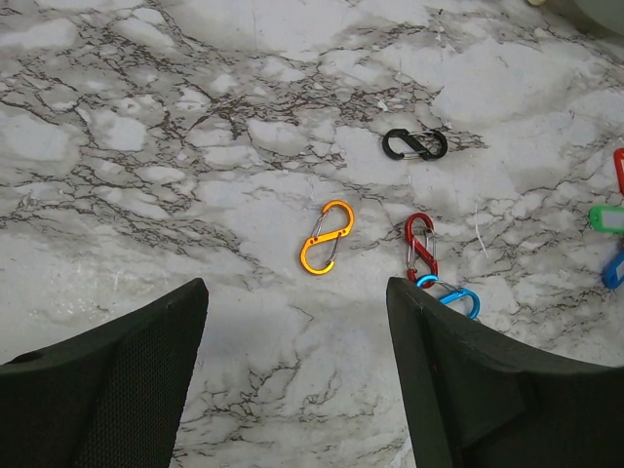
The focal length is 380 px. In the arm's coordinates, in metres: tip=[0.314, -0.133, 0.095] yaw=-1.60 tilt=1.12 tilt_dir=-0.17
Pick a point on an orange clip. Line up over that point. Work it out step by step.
Orange clip: pixel (326, 237)
Where the gripper would land: (264, 300)
Gap right in the picture ≈ 0.037 m
Gap up in the picture ≈ 0.040 m
Picture right, in the arm's axes = (cos(yaw), sin(yaw)) = (cos(-1.60), sin(-1.60)) = (-0.029, -1.000)
Picture up, in the arm's axes = (-sin(yaw), cos(yaw)) = (1.000, -0.029)
Move = gap right × picture right + gap up × picture up = 0.037 × (-0.029, -1.000) + 0.040 × (1.000, -0.029) = (0.039, -0.038) m
New position = tip + move = (0.314, -0.133) + (0.039, -0.038) = (0.353, -0.171) m
Length of the move = √(0.039² + (-0.038)²) = 0.054 m
Lined up before the move (within 0.02 m)? 0.054 ≥ 0.02, so no
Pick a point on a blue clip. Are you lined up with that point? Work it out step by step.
Blue clip: pixel (452, 297)
Where the gripper would land: (264, 300)
Gap right in the picture ≈ 0.124 m
Gap up in the picture ≈ 0.003 m
Picture right, in the arm's axes = (cos(yaw), sin(yaw)) = (cos(-1.60), sin(-1.60)) = (-0.029, -1.000)
Picture up, in the arm's axes = (-sin(yaw), cos(yaw)) = (1.000, -0.029)
Move = gap right × picture right + gap up × picture up = 0.124 × (-0.029, -1.000) + 0.003 × (1.000, -0.029) = (-0.001, -0.124) m
New position = tip + move = (0.314, -0.133) + (-0.001, -0.124) = (0.313, -0.257) m
Length of the move = √((-0.001)² + (-0.124)²) = 0.124 m
Lined up (within 0.02 m)? 0.124 ≥ 0.02, so no
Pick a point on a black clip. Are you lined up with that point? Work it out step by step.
Black clip: pixel (414, 143)
Where the gripper would land: (264, 300)
Gap right in the picture ≈ 0.103 m
Gap up in the picture ≈ 0.111 m
Picture right, in the arm's axes = (cos(yaw), sin(yaw)) = (cos(-1.60), sin(-1.60)) = (-0.029, -1.000)
Picture up, in the arm's axes = (-sin(yaw), cos(yaw)) = (1.000, -0.029)
Move = gap right × picture right + gap up × picture up = 0.103 × (-0.029, -1.000) + 0.111 × (1.000, -0.029) = (0.108, -0.106) m
New position = tip + move = (0.314, -0.133) + (0.108, -0.106) = (0.422, -0.239) m
Length of the move = √(0.108² + (-0.106)²) = 0.151 m
Lined up (within 0.02 m)? 0.151 ≥ 0.02, so no
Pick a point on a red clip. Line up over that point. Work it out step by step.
Red clip: pixel (420, 245)
Where the gripper would land: (264, 300)
Gap right in the picture ≈ 0.103 m
Gap up in the picture ≈ 0.038 m
Picture right, in the arm's axes = (cos(yaw), sin(yaw)) = (cos(-1.60), sin(-1.60)) = (-0.029, -1.000)
Picture up, in the arm's axes = (-sin(yaw), cos(yaw)) = (1.000, -0.029)
Move = gap right × picture right + gap up × picture up = 0.103 × (-0.029, -1.000) + 0.038 × (1.000, -0.029) = (0.035, -0.104) m
New position = tip + move = (0.314, -0.133) + (0.035, -0.104) = (0.349, -0.237) m
Length of the move = √(0.035² + (-0.104)²) = 0.110 m
Lined up before the move (within 0.02 m)? 0.110 ≥ 0.02, so no
